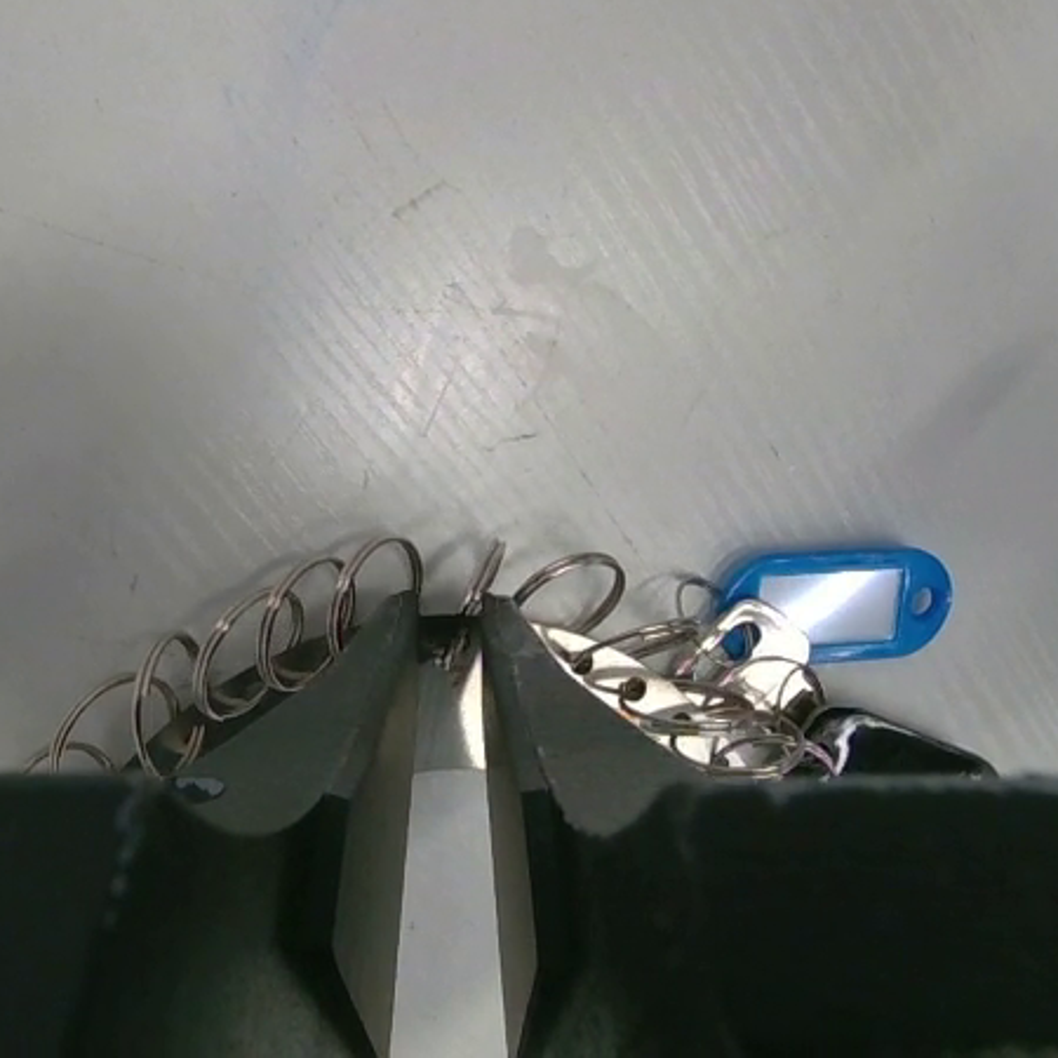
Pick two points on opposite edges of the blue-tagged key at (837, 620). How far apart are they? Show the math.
True span ≈ 2.1 cm
Edges: (834, 550), (840, 661)
Span in the image = √((840 - 834)² + (661 - 550)²) = 111 px
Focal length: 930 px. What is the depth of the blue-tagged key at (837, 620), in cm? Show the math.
Depth = focal length · true span / span in the image = 930 · 2.1 / 111 = 17.6 cm
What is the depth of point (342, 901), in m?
0.060
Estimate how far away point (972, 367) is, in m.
0.180
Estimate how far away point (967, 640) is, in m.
0.184
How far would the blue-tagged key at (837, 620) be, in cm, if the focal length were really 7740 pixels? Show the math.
Depth = focal length · true span / span in the image = 7740 · 2.1 / 111 = 146.4 cm
